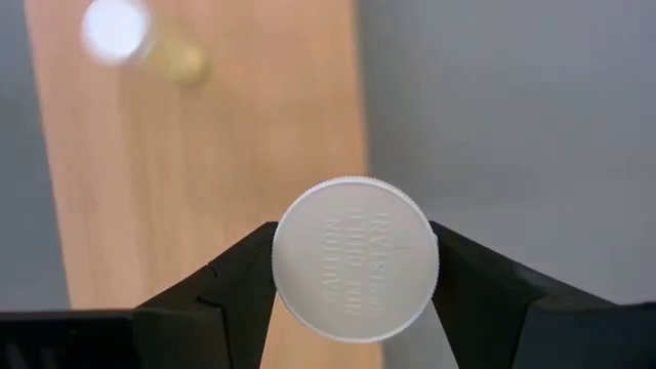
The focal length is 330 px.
Compared to the white-capped medicine bottle seen at (355, 259), how much farther from the lens is pixel (220, 224) (inches)? Leave out the unit.
4.2
which one closer to camera, pixel (467, 332) or pixel (351, 137)?
pixel (467, 332)
Which one is more in the foreground, pixel (294, 216) or pixel (91, 187)?
pixel (294, 216)
what is distance of pixel (295, 70) to the camera
Use inches. Leave out the unit.
7.2
What depth would a depth sensor at the camera report for pixel (366, 200) (inches)? Leave out the unit.
3.5
